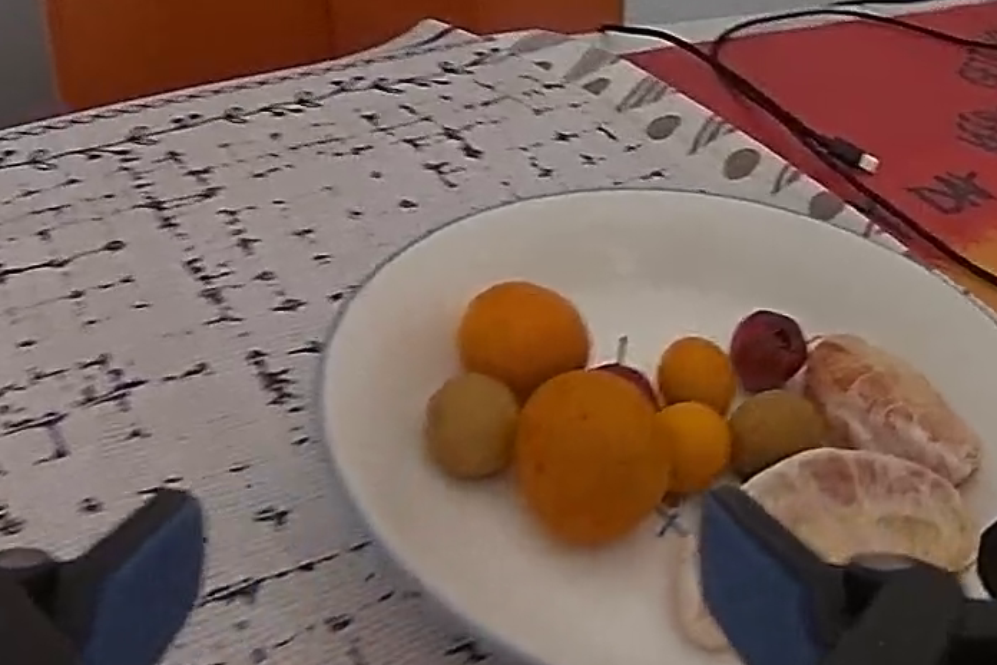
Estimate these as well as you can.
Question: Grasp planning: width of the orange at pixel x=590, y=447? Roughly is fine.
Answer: 4 centimeters.

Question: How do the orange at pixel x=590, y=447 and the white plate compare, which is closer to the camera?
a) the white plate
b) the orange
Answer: b

